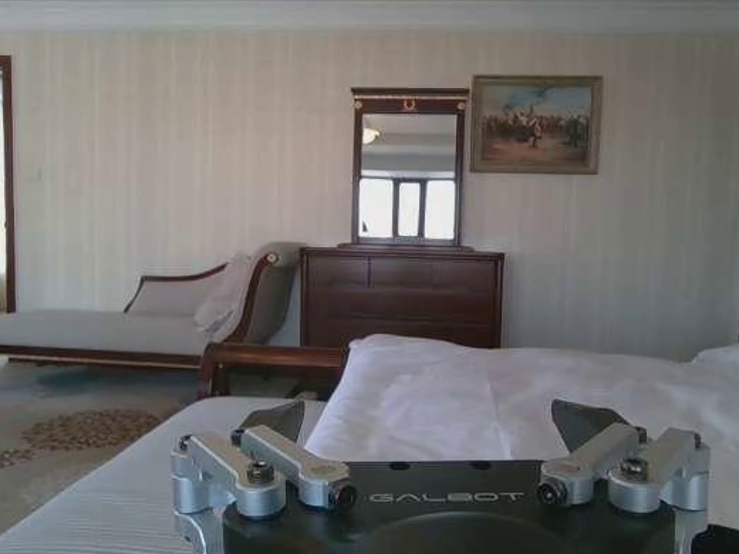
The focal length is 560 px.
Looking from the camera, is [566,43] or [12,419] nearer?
[12,419]

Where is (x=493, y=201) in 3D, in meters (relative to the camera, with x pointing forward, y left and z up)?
(3.537, -0.791, 0.483)

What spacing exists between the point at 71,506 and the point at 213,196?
115.91 inches

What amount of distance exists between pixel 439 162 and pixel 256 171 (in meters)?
1.193

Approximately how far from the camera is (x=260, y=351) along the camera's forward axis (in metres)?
1.752

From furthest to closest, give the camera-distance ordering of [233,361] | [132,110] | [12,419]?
[132,110] → [12,419] → [233,361]

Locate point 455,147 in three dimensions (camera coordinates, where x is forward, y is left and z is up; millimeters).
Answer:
(3509, -541, 817)

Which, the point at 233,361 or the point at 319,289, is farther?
the point at 319,289

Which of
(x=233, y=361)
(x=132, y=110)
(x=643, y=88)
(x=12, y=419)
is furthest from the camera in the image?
(x=132, y=110)

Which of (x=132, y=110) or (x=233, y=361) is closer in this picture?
(x=233, y=361)

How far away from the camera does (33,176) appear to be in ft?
12.744

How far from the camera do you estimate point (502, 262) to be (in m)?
3.096

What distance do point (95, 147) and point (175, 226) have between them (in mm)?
754

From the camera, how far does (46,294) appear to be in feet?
12.864

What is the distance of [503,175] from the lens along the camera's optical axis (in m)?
3.521

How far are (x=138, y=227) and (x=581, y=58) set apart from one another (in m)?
3.067

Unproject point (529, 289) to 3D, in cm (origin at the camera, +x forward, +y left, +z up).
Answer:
(354.2, -102.4, -7.8)

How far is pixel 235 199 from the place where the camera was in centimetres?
373.3

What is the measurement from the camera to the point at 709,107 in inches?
131.67

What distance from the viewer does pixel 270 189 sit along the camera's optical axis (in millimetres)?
3701

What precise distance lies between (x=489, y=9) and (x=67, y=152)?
2.917 metres

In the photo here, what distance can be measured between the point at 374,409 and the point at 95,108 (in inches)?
141.04

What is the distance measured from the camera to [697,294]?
3.409 m
